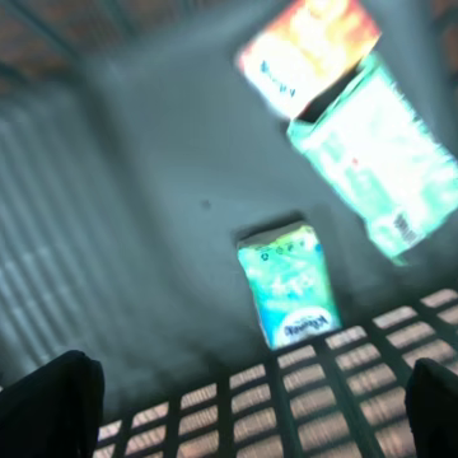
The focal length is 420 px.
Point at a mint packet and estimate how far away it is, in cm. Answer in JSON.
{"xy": [392, 171], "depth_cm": 26.3}
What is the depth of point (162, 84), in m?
0.27
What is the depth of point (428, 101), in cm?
27.7
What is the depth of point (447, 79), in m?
0.27
